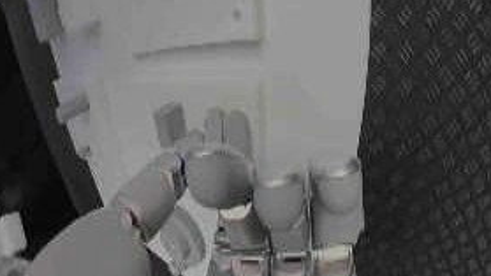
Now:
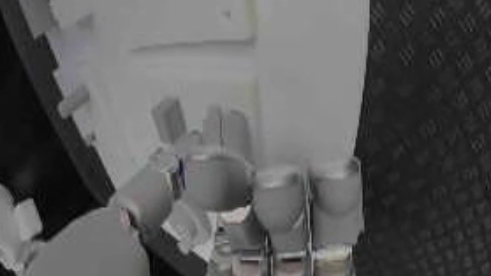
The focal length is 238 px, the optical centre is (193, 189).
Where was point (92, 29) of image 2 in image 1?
[98, 35]
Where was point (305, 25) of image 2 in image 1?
[310, 27]
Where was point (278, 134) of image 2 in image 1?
[281, 138]
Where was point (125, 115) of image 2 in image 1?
[123, 124]
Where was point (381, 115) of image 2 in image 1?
[381, 114]
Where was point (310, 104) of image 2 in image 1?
[313, 106]
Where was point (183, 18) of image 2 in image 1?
[193, 19]
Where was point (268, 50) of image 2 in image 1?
[273, 52]
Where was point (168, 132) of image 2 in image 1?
[168, 135]
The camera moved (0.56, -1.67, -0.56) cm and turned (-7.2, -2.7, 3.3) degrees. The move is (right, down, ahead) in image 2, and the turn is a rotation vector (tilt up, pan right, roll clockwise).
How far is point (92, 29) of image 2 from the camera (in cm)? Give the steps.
In image 1: (98, 35)
Lens distortion: too large to triangulate
Depth ≈ 19.1 cm
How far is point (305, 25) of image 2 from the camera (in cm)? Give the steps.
In image 1: (310, 27)
Lens distortion: too large to triangulate
Depth ≈ 8.6 cm
